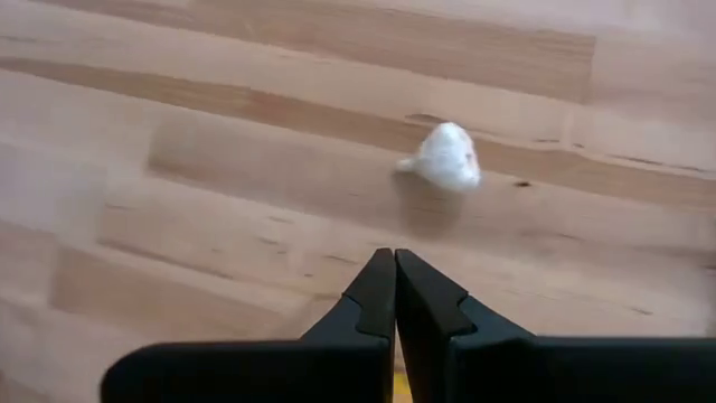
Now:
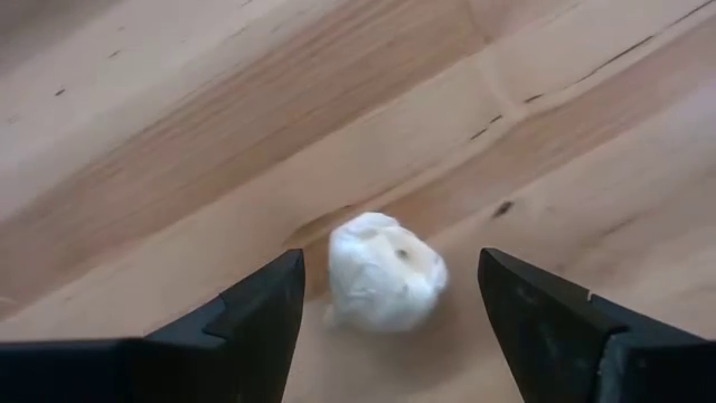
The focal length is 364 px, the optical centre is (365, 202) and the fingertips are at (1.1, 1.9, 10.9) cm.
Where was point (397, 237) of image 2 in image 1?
[467, 148]
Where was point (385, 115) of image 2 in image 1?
[501, 95]
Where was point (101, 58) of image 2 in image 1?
out of view
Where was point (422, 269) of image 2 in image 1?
[472, 168]
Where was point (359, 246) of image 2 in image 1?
[454, 135]
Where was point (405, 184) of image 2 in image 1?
[484, 134]
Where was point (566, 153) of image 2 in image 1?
[574, 184]
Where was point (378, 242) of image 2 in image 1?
[462, 142]
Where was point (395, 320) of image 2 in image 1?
[445, 175]
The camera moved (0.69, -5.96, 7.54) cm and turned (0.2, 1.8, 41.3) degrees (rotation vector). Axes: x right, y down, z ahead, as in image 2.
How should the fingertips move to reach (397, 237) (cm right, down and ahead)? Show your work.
Match in image 1: (467, 148)
Lens distortion: small
With the camera's turn undone = (467, 148) rotated by (-0.2, -1.8, -41.3) degrees = (396, 100)
Parallax in y = 100 - 237 = -137 px
Pixels from centre = 100 - 202 = -102 px
Depth = (focal length * move down - pixels from centre * move ahead) / parallax = (364 * (-5.96) - (-102) * 7.54) / (-137) = (-2169.44 - (-769.08)) / (-137) = -1400.36 / (-137) = 10.2 cm
Right of the camera = (x - centre x) * depth / focal length = (397 - 365) * 10.2 / 364 = 0.9 cm
Down from the camera = (y - centre y) * depth / focal length = (237 - 202) * 10.2 / 364 = 1.0 cm
Offset = (right, down, depth) - fingertips = (0.9, 1.0, 10.2) - (1.1, 1.9, 10.9) = (-0.2, -0.9, -0.7) cm
Between the fingers? maybe
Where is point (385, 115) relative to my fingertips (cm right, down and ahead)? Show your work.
Match in image 1: (501, 95)
Lens distortion: small
With the camera's turn undone = (501, 95) rotated by (-0.2, -1.8, -41.3) degrees = (386, 38)
Parallax in y = 38 - 115 = -77 px
Pixels from centre = 38 - 202 = -164 px
Depth = (focal length * move down - pixels from centre * move ahead) / parallax = (364 * (-5.96) - (-164) * 7.54) / (-77) = (-2169.44 - (-1236.56)) / (-77) = -932.88 / (-77) = 12.1 cm
Right of the camera = (x - centre x) * depth / focal length = (385 - 365) * 12.1 / 364 = 0.7 cm
Down from the camera = (y - centre y) * depth / focal length = (115 - 202) * 12.1 / 364 = -2.9 cm
Offset = (right, down, depth) - fingertips = (0.7, -2.9, 12.1) - (1.1, 1.9, 10.9) = (-0.4, -4.8, 1.2) cm
Between the fingers? no
